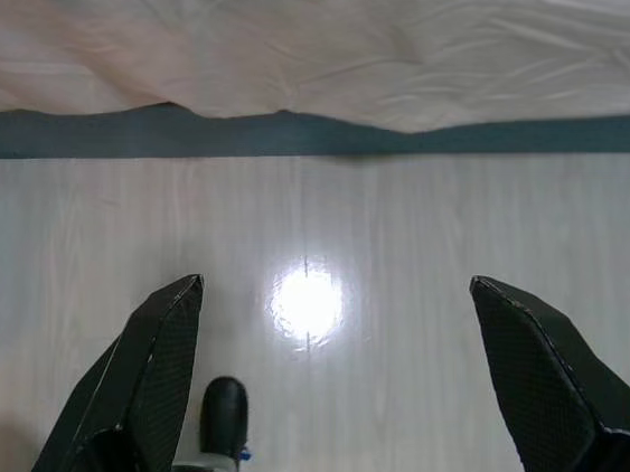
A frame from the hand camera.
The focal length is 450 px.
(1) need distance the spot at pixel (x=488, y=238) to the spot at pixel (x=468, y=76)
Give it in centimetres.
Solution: 35.4 centimetres
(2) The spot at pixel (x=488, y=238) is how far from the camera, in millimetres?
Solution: 761 millimetres
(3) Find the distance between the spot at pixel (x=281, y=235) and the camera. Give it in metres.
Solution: 0.735 metres
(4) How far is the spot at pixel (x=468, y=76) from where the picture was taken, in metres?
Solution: 0.478 metres
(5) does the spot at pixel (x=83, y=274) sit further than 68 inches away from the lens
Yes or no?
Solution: No
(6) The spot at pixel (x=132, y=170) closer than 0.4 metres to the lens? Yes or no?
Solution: No
